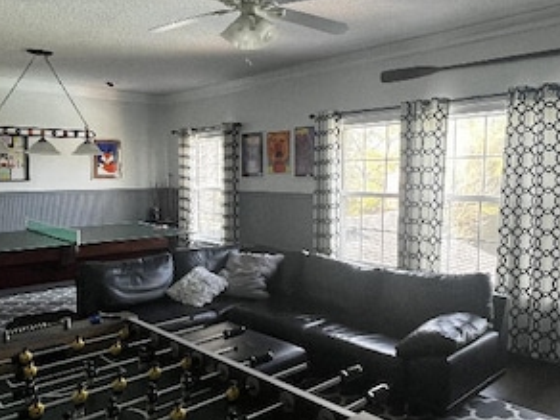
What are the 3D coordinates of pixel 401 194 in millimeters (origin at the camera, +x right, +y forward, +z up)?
(1105, 4856, 138)

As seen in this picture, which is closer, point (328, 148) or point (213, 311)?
point (213, 311)

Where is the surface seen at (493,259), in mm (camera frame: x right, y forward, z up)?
(1778, 4449, -418)

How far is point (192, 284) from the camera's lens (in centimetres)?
435

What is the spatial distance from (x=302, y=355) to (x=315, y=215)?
2563mm

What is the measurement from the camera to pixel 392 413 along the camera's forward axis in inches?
125

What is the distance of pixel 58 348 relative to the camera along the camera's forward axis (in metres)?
2.09

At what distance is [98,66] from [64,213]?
2.29 metres

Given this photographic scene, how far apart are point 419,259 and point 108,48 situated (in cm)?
350

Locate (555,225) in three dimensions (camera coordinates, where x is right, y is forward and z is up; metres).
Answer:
(2.00, 3.90, -0.11)

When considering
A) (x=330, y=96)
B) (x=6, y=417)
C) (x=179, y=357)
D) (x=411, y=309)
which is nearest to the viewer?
(x=6, y=417)

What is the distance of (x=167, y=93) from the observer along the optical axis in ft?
25.5

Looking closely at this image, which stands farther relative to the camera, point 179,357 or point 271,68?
point 271,68

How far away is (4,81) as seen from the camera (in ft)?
21.2

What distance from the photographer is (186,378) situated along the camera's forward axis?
1.79 metres

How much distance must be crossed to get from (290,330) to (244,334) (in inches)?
19.4

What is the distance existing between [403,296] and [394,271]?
0.24m

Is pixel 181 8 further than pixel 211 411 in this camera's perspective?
Yes

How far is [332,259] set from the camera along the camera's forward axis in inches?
174

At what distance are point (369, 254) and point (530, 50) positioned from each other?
2.36m

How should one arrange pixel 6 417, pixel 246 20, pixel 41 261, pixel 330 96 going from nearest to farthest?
pixel 6 417 → pixel 246 20 → pixel 41 261 → pixel 330 96

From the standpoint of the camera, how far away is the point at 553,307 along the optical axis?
3.94 metres

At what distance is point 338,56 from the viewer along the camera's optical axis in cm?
543
